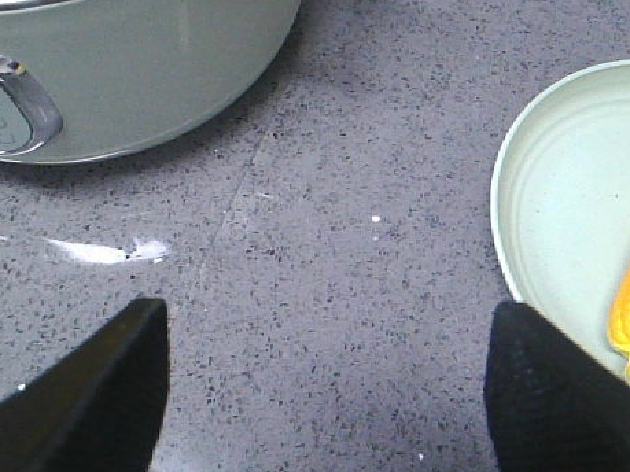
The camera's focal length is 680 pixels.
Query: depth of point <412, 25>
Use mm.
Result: approx. 398 mm
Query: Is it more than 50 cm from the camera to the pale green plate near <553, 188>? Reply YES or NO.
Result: NO
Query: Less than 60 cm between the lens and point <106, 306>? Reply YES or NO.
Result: YES
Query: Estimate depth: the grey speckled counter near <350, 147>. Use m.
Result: approx. 0.366 m
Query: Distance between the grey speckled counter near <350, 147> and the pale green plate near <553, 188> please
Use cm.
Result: approx. 10.9 cm
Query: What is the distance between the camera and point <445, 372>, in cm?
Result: approx. 32.6 cm
